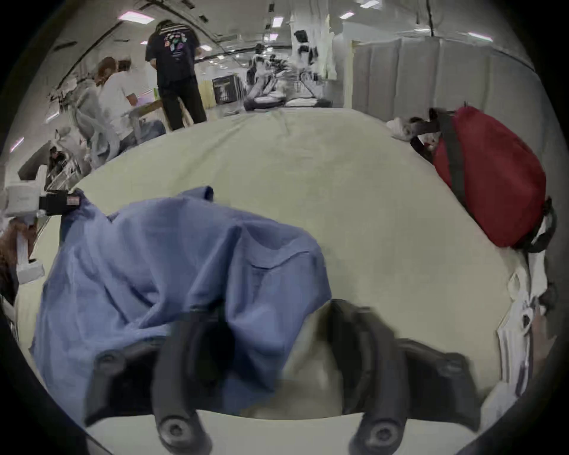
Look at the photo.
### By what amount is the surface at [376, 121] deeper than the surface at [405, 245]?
0.339m

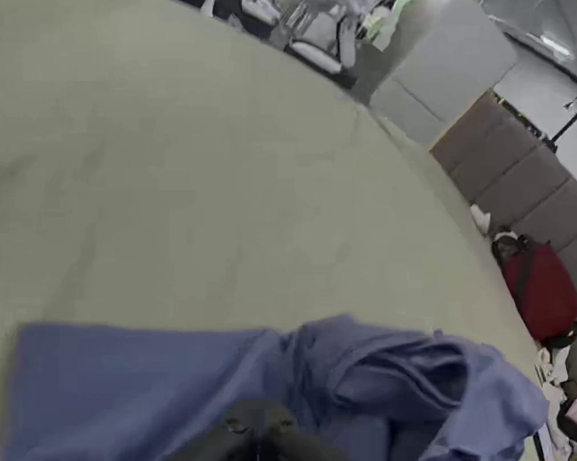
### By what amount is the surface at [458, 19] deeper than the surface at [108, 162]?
2.253m

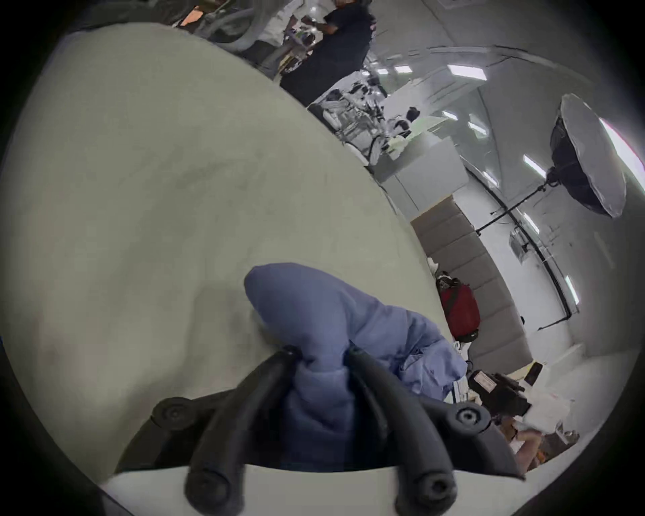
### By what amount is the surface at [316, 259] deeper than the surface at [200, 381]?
0.177m

